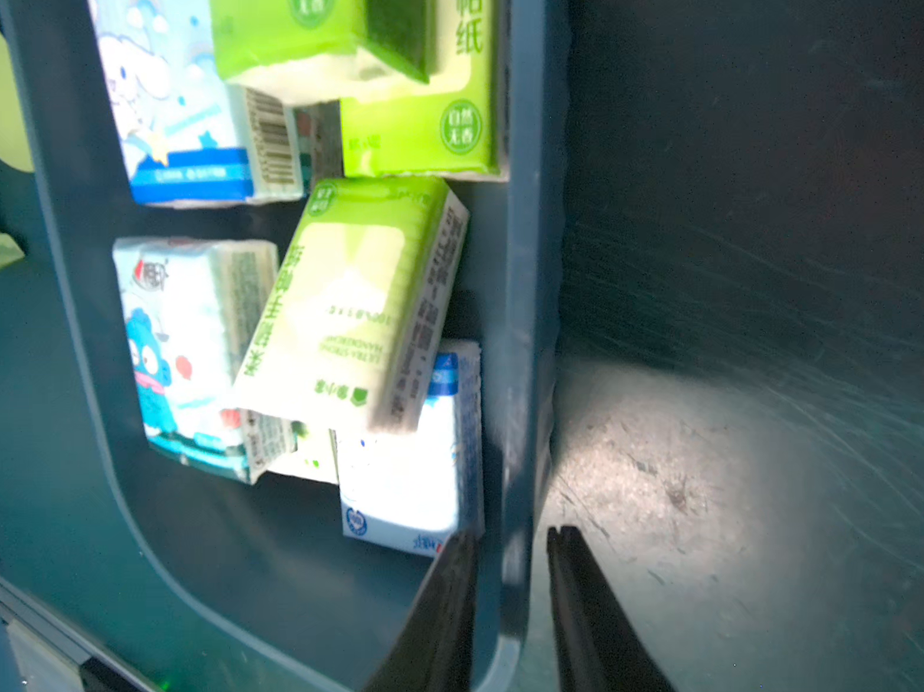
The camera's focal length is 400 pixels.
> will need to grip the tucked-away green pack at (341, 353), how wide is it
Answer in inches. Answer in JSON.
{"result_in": 1.9}
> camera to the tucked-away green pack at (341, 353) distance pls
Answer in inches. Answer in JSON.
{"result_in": 4.1}
